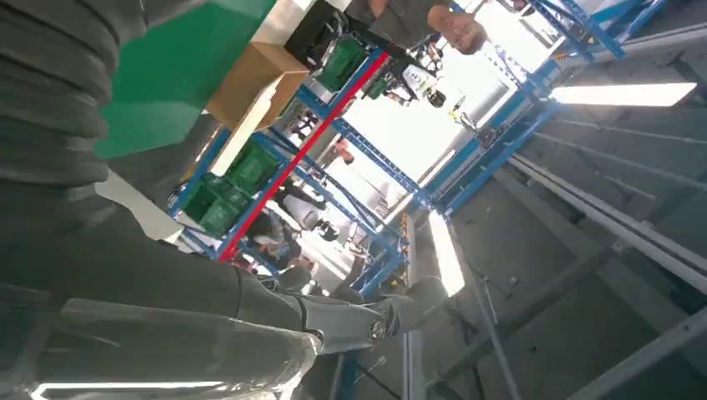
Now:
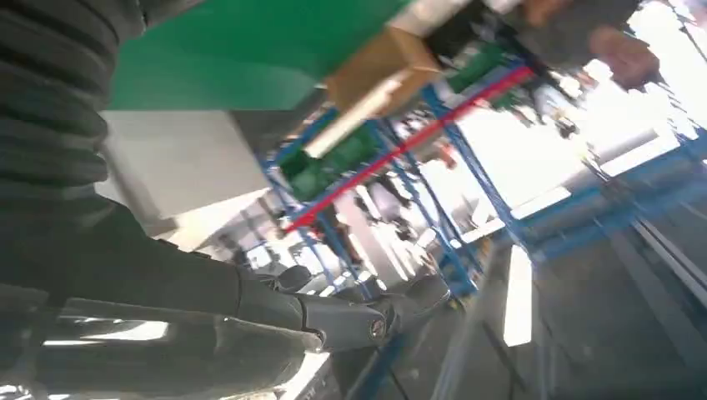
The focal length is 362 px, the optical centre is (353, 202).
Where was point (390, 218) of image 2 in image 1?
[311, 225]
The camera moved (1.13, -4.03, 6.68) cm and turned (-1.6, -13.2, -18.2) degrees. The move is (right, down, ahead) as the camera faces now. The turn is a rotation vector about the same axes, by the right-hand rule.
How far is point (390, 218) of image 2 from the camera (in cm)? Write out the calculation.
Same point in image 1: (311, 225)
Lens distortion: small
Corrected for the turn = (311, 225) rotated by (1.6, 13.2, 18.2) degrees = (390, 214)
Shift in y = 214 - 218 = -4 px, too small to triangulate
Depth by eye ~ 304.7 cm
